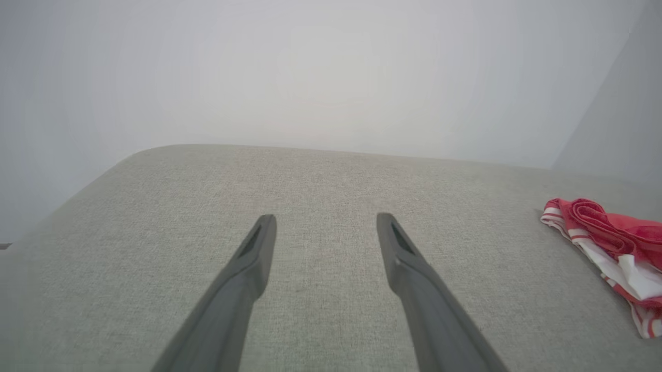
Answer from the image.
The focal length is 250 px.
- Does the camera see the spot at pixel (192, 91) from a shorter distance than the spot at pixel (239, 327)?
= No.
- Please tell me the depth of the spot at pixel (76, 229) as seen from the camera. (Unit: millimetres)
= 250
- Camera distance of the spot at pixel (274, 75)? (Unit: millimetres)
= 552
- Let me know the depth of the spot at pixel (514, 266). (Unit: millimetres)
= 242
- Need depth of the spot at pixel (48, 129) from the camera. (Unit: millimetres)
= 576
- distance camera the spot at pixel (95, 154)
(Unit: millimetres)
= 620
